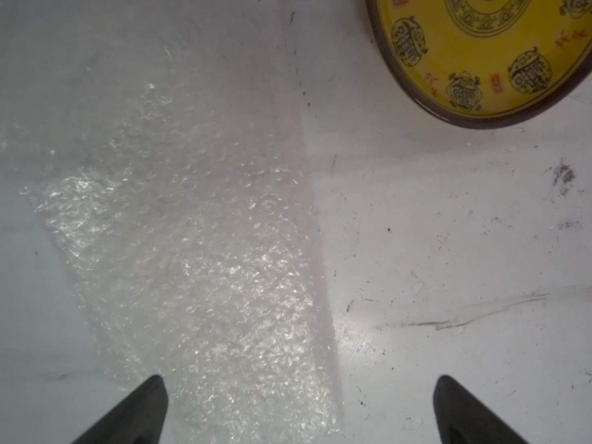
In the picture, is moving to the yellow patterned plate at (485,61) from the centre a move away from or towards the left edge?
away from

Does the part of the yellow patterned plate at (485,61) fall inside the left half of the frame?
no

